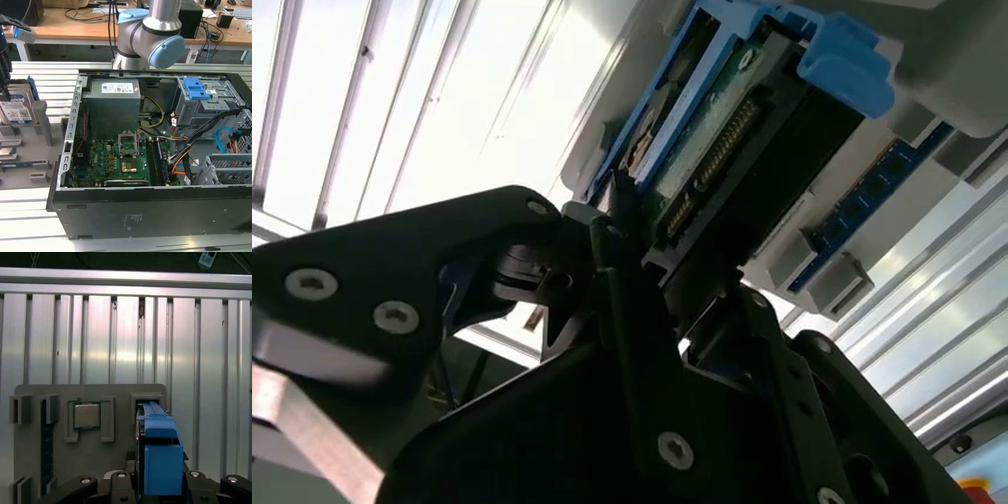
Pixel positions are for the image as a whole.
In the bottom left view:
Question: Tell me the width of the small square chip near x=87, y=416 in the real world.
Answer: 3.2cm

